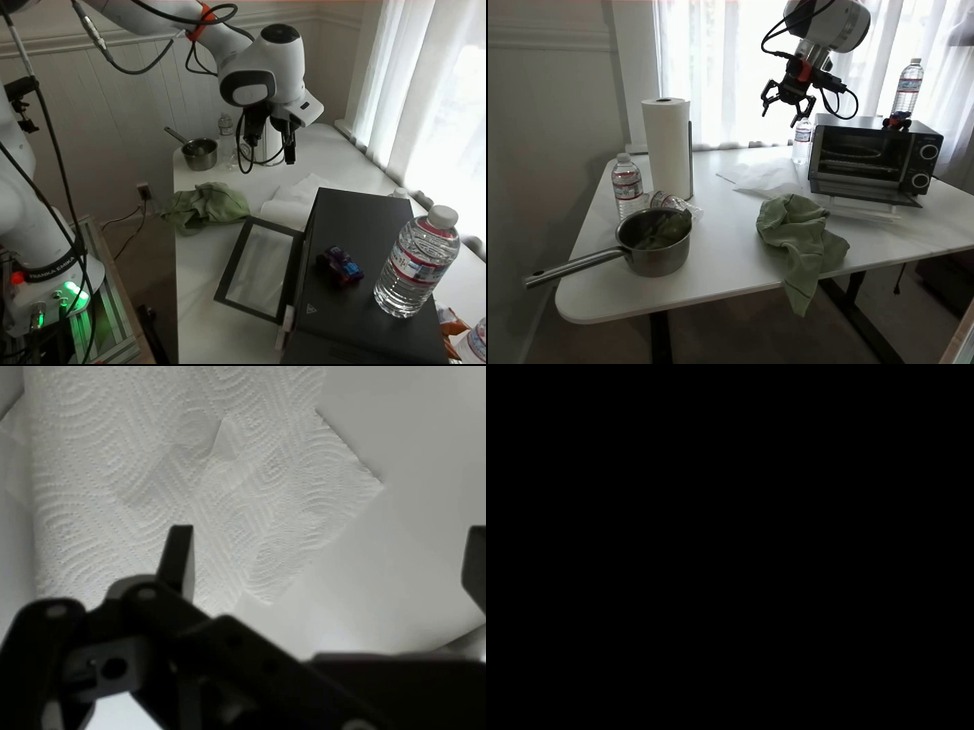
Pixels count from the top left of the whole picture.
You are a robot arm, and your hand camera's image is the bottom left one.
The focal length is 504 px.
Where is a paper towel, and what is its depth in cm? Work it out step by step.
Pixel: (179, 408)
Edge pixels: (27, 432), (322, 419)
Apparent size = √((322 - 27)² + (432 - 419)²) = 295 px
Actual size ≈ 21.5 cm
Distance from the camera = focal length × actual size / apparent size = 504 × 21.5 / 295 = 36.7 cm
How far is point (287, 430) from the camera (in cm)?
38.9
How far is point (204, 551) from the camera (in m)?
0.41
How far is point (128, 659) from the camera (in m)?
0.12
